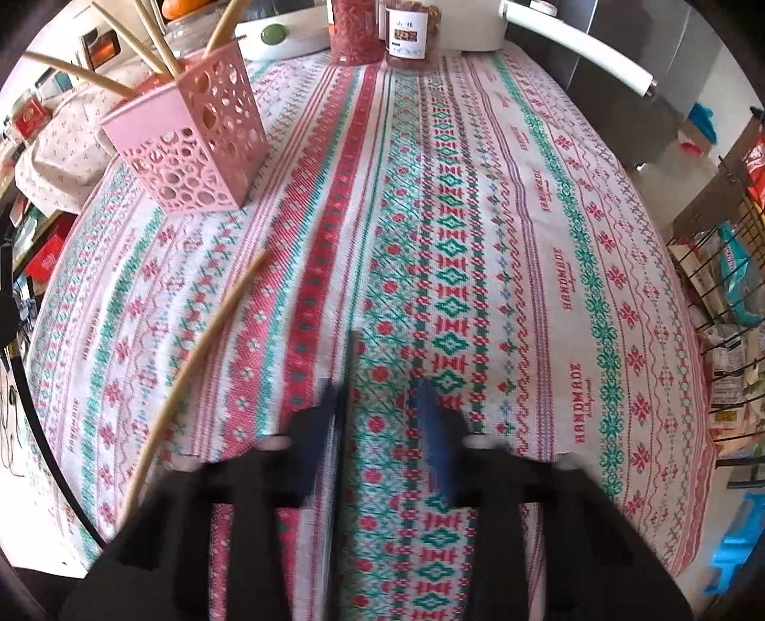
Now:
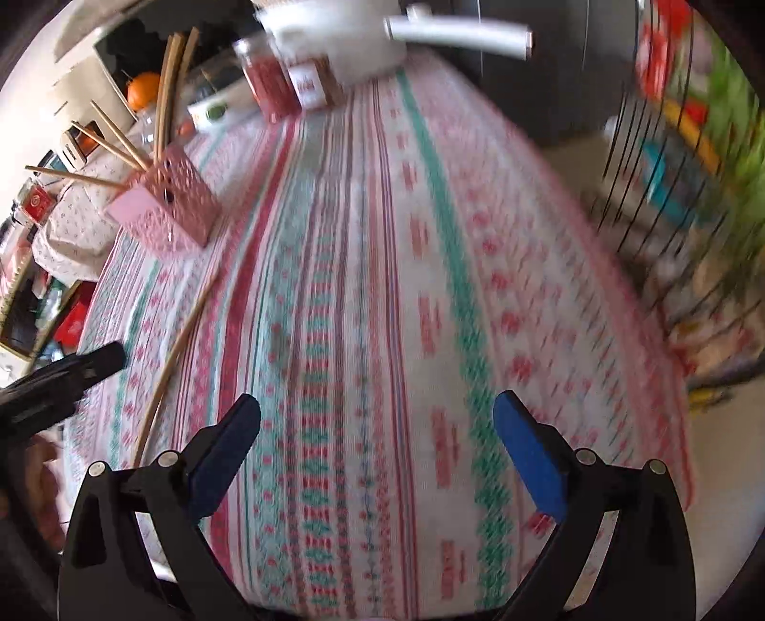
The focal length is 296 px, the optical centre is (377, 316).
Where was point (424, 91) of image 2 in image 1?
[527, 87]
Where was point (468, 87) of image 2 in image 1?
[571, 100]
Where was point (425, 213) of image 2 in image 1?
[567, 248]
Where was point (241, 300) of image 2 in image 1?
[311, 311]
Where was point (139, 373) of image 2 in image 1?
[122, 384]
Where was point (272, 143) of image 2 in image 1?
[344, 85]
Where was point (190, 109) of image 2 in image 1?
[239, 27]
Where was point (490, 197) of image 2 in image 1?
[622, 250]
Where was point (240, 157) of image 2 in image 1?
[296, 92]
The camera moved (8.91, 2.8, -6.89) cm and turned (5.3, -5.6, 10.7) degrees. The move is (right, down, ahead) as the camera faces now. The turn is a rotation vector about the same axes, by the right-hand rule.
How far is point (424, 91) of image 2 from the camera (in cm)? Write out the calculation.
In image 1: (527, 87)
Lens distortion: too large to triangulate
Depth: about 31.9 cm
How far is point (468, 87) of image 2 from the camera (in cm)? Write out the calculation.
In image 1: (571, 100)
Lens distortion: too large to triangulate
Depth: about 31.1 cm
